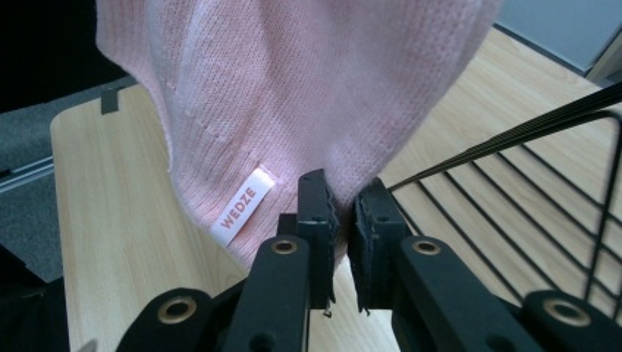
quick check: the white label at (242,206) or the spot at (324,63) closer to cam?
The spot at (324,63), by the look of it.

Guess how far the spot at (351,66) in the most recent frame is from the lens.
Approximately 8.8 centimeters.

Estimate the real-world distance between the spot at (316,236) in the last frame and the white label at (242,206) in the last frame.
Somewhere around 8.3 centimeters.

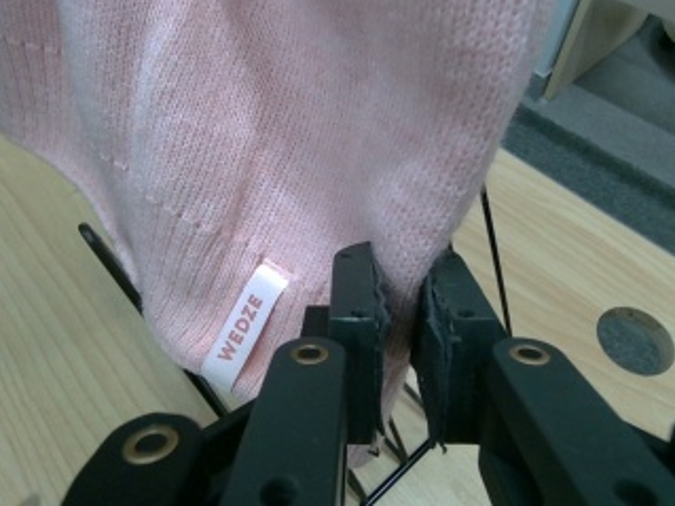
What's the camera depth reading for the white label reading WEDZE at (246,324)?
It's 15.0 centimeters away.

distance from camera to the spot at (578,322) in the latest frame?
The depth is 30.6 centimeters.

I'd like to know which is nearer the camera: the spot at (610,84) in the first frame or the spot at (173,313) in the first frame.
The spot at (173,313) in the first frame, it seems.

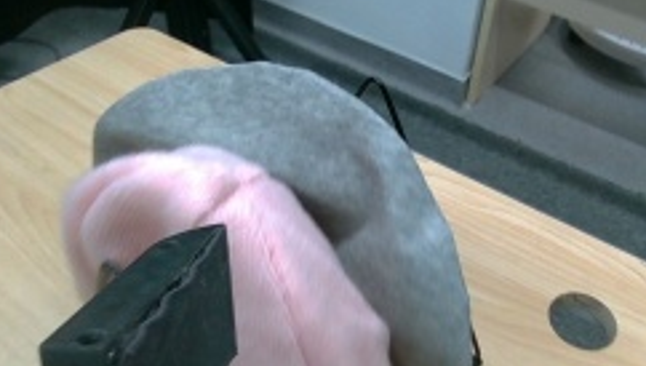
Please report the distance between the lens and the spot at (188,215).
Close to 18.0 centimeters.

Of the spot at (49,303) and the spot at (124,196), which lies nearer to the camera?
That would be the spot at (124,196).

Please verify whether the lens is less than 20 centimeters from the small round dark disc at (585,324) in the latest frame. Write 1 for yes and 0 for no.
0

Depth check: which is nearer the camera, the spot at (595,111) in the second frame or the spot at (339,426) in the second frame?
The spot at (339,426) in the second frame is nearer the lens.

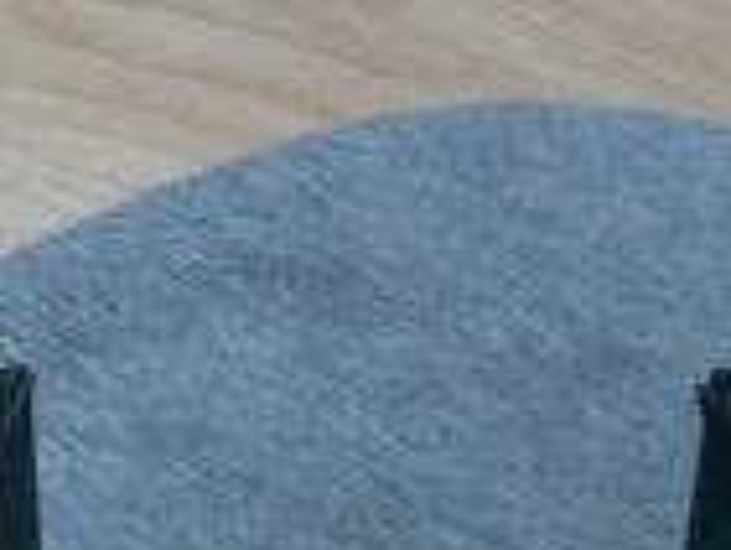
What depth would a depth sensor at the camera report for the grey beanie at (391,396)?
Its depth is about 15.3 centimeters.

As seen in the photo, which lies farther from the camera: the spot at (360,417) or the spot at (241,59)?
Probably the spot at (241,59).

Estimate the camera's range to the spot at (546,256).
Close to 16.7 centimeters.

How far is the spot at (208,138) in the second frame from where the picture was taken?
I'd estimate 12.2 centimeters.

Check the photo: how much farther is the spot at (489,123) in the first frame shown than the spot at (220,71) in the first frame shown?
The gap is 21.9 centimeters.

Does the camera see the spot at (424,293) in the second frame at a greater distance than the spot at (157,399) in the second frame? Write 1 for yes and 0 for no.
0

